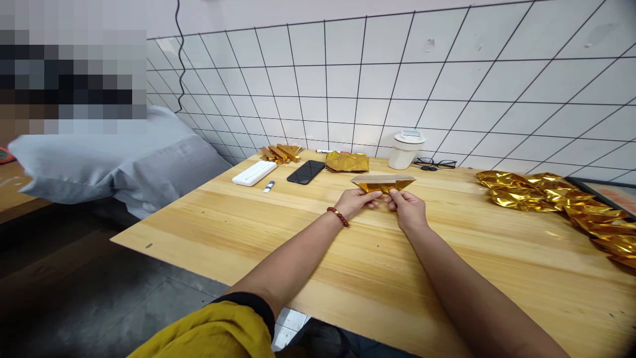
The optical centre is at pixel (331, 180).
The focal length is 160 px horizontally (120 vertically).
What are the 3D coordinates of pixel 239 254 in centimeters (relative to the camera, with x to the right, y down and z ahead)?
(-18.2, 19.6, 31.2)

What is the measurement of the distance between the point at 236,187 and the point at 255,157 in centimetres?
22.5

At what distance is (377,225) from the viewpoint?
1.193 ft

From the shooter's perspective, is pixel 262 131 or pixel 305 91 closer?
pixel 305 91

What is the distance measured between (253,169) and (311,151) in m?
0.266

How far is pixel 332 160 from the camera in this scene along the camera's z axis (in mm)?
592

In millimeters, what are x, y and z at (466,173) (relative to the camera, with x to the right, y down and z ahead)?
(472, -31, 547)

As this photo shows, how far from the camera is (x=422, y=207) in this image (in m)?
0.330

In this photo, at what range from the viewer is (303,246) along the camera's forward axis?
0.269 meters

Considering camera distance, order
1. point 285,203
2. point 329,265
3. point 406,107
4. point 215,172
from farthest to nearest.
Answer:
point 215,172
point 406,107
point 285,203
point 329,265

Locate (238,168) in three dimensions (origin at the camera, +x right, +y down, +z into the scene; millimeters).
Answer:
(-342, -61, 582)

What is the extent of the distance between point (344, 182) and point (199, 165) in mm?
565

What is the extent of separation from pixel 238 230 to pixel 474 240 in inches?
20.68

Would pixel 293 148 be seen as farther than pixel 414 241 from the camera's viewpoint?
Yes

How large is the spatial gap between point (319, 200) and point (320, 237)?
6.16 inches

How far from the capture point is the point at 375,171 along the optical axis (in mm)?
550

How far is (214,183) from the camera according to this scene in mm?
502

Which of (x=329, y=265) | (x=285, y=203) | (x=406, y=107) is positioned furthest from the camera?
(x=406, y=107)

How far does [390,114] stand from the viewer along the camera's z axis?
49.9cm

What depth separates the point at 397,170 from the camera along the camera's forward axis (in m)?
0.567

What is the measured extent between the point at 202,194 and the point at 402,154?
2.066 feet

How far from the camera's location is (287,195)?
44.9cm

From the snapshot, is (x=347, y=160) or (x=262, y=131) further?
(x=262, y=131)
